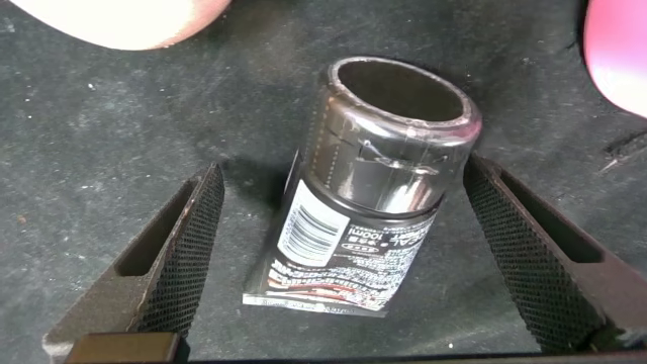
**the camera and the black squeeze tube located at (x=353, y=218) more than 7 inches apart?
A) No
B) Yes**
A)

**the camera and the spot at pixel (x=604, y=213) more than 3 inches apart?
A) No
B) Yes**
B)

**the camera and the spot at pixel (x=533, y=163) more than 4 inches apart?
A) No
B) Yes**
B)

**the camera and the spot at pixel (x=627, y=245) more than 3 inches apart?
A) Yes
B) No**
A)

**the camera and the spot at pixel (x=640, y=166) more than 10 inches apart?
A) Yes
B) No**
B)

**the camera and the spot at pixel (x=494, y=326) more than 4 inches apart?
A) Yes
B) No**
A)

